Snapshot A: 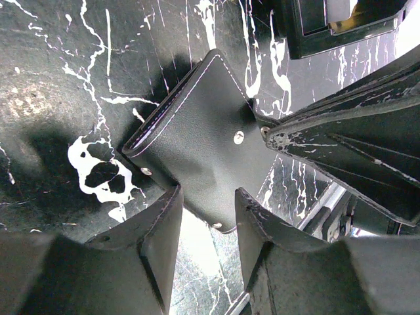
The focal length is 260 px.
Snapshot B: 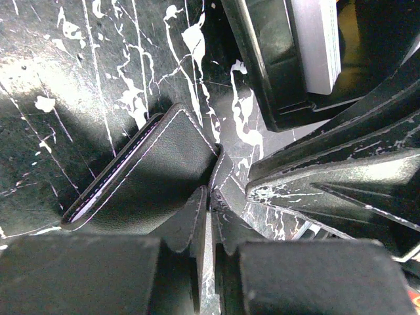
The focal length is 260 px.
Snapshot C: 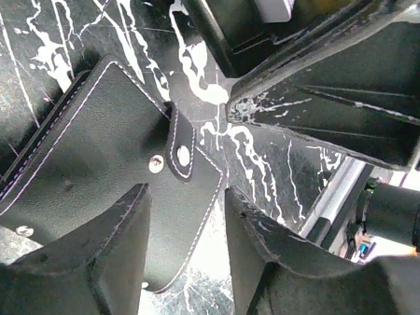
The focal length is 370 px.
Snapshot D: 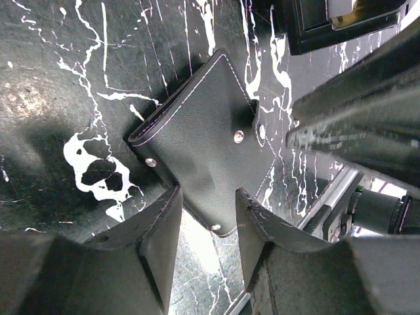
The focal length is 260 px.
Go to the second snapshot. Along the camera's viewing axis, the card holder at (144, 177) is 125 mm out.
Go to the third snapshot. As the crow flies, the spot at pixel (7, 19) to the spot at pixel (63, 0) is 24 mm.
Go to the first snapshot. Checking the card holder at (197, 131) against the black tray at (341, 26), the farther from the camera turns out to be the black tray.
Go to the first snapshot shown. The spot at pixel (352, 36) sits 169 mm from the camera.
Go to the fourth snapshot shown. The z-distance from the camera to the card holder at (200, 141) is 151 mm.
